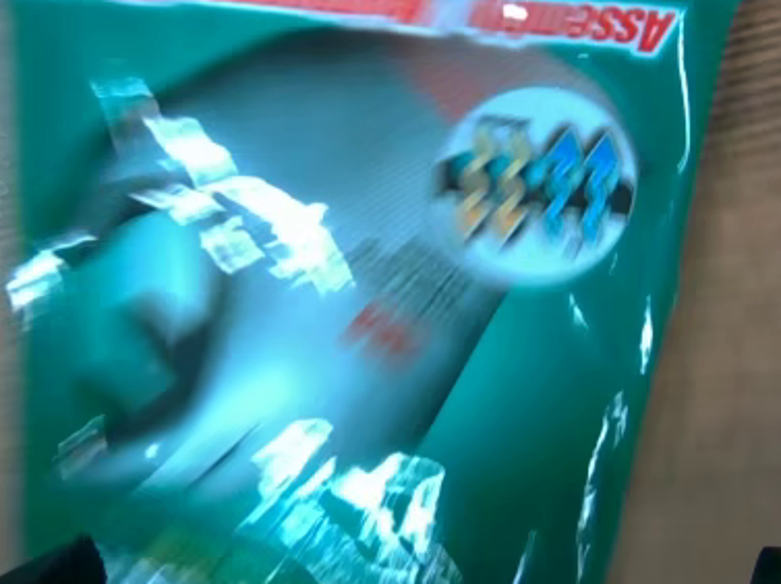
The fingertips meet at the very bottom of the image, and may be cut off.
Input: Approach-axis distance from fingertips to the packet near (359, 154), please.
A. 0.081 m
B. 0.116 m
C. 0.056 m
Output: C
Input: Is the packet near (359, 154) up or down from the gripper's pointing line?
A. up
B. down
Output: A
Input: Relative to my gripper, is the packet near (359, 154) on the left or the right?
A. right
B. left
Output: B
